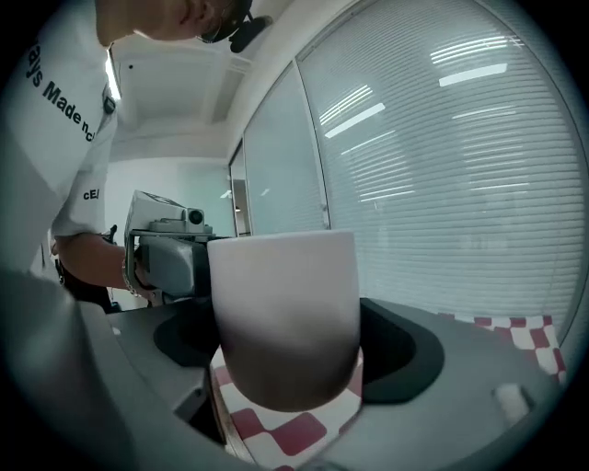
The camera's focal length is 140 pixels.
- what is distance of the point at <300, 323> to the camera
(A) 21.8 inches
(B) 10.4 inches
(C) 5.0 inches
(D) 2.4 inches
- (D)
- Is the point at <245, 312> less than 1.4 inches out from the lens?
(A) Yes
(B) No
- (B)
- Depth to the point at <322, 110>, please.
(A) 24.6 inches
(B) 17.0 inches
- (A)
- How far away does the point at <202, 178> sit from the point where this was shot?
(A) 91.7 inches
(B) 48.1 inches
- (A)
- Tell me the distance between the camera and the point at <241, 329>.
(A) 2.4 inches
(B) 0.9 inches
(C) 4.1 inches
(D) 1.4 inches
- (A)
